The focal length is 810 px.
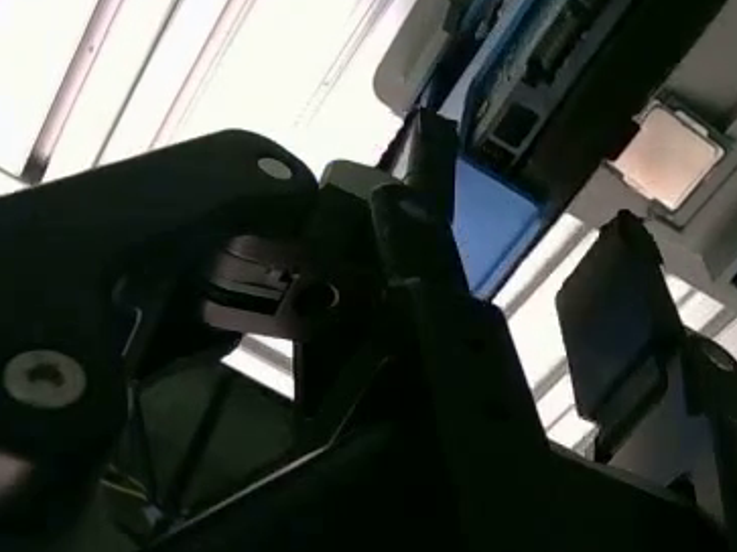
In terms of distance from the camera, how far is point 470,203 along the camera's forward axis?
0.151 meters

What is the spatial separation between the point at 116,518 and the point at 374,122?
0.257m

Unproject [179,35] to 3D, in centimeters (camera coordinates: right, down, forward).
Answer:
(-7.1, -9.1, 31.1)

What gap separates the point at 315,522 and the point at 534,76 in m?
0.095

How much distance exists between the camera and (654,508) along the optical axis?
0.087 meters

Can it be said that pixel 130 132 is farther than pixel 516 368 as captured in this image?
Yes

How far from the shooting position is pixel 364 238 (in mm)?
116

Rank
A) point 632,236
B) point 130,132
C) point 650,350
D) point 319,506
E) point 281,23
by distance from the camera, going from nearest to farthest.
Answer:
point 319,506, point 650,350, point 632,236, point 281,23, point 130,132

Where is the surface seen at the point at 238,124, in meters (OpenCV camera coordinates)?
(-0.051, -0.061, 0.328)

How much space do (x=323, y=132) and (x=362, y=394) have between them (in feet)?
0.785

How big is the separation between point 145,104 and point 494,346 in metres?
0.270

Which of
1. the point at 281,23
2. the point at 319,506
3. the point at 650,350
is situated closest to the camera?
the point at 319,506

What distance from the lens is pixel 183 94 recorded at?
32.5 cm

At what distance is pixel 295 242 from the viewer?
0.107 metres

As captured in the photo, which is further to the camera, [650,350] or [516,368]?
[650,350]

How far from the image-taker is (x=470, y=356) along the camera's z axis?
89 millimetres

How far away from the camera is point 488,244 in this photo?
15.5cm

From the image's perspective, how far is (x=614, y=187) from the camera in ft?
0.995

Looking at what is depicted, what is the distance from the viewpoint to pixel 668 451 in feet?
0.342

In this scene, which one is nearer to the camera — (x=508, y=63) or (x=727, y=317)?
(x=508, y=63)

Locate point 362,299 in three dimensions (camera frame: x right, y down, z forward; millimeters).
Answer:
(-1, 3, 112)

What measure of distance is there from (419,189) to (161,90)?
224mm
